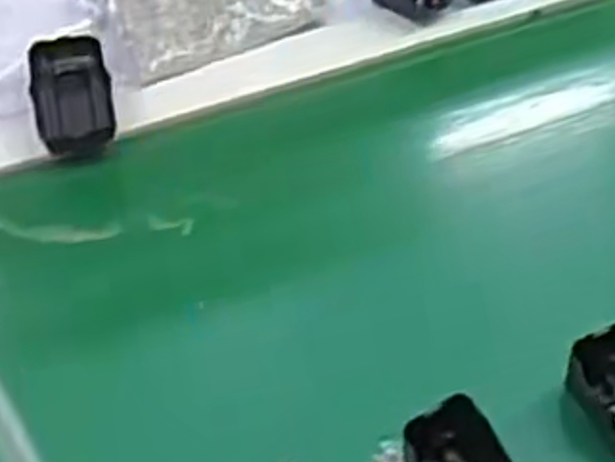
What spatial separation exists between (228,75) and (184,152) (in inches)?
3.15

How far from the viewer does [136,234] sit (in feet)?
2.349

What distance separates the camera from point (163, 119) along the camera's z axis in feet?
2.423

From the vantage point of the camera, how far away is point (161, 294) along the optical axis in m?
0.718

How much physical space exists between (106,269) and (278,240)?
11.2 centimetres

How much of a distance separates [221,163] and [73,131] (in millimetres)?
102

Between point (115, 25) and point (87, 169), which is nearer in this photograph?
point (87, 169)

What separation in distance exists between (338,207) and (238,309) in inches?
3.67

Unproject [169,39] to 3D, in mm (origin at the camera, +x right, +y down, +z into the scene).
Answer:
(-100, -139, 796)

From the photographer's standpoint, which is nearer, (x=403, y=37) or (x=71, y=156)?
(x=71, y=156)

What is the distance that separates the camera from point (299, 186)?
2.373 ft

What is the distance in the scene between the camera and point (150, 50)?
0.788m

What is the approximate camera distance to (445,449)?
1.872ft

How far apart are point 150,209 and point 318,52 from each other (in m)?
0.177

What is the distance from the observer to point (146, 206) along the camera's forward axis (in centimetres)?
71.8

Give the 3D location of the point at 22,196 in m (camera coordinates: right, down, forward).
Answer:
(-0.182, -0.022, 0.708)

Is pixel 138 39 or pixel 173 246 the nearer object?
pixel 173 246

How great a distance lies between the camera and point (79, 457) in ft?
2.325

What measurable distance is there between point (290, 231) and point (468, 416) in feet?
0.696

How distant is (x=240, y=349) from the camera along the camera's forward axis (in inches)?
28.52

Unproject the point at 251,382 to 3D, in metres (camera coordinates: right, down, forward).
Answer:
(-0.036, 0.099, 0.724)
